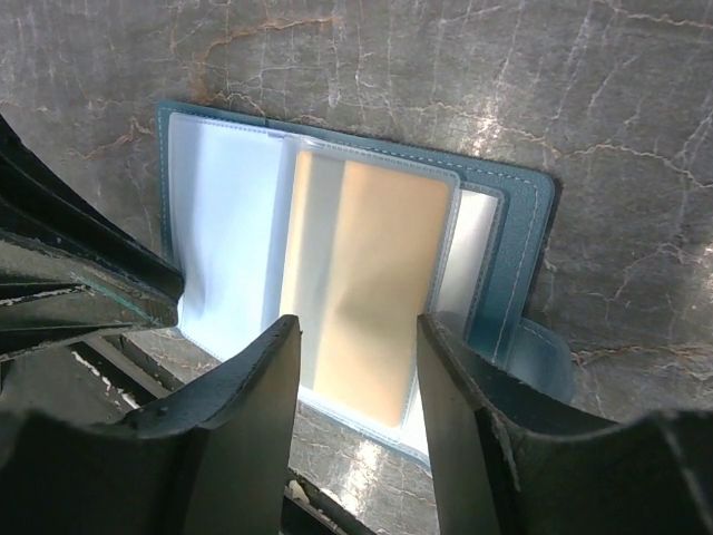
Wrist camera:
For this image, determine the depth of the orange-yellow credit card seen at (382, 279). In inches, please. 6.4 inches
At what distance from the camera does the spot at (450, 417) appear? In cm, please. 9.0 centimetres
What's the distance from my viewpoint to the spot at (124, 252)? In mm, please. 193 millimetres
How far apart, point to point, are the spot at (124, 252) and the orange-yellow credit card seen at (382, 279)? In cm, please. 10.7 centimetres
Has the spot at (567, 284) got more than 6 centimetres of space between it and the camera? yep
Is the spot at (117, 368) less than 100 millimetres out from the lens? nope
